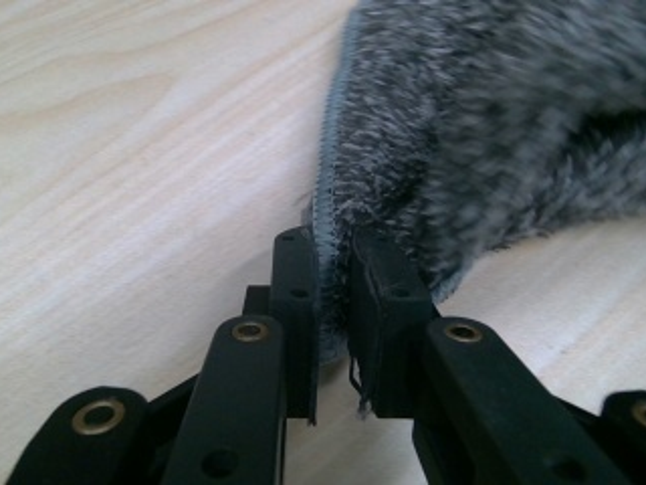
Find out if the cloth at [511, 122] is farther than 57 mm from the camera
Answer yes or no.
Yes.
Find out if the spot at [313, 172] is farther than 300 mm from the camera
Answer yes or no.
No.
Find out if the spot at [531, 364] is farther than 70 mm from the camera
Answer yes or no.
Yes.
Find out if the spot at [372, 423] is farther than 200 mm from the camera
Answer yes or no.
No.
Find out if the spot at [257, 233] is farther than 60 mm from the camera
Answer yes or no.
Yes.
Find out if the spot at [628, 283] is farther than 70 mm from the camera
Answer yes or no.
Yes.
